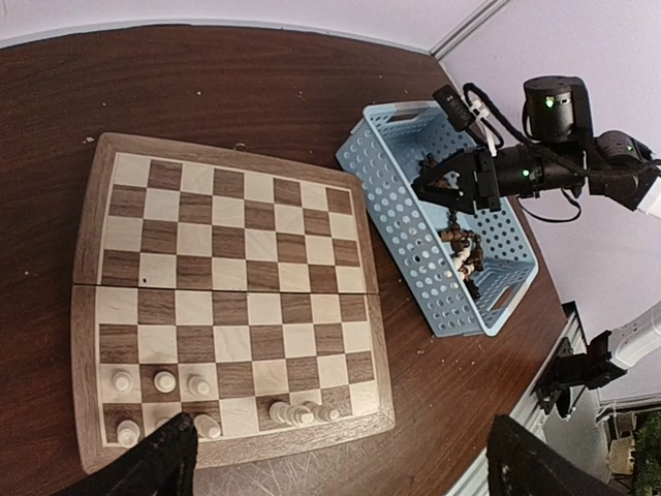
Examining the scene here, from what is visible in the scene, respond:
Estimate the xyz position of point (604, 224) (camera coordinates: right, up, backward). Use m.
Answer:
(0.585, 0.074, -0.616)

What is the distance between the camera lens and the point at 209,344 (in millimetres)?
257

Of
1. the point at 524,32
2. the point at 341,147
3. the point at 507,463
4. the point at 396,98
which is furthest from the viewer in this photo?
the point at 524,32

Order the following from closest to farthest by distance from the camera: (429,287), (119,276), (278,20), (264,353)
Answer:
1. (119,276)
2. (264,353)
3. (429,287)
4. (278,20)

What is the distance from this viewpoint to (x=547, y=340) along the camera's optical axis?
1.951 feet

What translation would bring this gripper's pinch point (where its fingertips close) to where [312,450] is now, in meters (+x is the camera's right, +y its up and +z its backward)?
(-0.025, -0.115, -0.180)

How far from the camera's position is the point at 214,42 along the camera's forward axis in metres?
0.387

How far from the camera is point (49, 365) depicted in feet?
0.654

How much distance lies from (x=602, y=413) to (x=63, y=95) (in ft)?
3.899

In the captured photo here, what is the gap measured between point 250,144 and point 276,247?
0.442 feet

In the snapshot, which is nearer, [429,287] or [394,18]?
[429,287]

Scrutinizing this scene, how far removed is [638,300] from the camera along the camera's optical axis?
58.6 cm

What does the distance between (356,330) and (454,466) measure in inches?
9.53

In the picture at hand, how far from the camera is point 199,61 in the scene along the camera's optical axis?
0.365 meters

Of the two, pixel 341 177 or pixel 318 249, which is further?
pixel 341 177

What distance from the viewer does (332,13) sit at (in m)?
0.512

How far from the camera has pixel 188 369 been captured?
0.242 metres

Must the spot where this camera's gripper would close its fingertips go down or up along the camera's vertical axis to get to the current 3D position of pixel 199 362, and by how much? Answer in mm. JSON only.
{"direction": "down", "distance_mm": 28}

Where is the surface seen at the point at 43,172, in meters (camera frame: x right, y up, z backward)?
(-0.273, 0.079, -0.234)

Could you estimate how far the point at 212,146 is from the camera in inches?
12.37

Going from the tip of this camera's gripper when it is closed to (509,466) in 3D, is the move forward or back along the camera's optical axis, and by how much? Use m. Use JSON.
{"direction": "back", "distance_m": 0.017}

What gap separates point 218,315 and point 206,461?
4.68 inches

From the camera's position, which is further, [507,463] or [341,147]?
[341,147]

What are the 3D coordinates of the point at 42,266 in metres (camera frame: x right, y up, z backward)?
(-0.248, -0.007, -0.218)

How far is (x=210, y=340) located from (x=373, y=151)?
0.258m

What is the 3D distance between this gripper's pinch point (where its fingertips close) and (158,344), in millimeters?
199

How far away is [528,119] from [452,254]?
230 millimetres
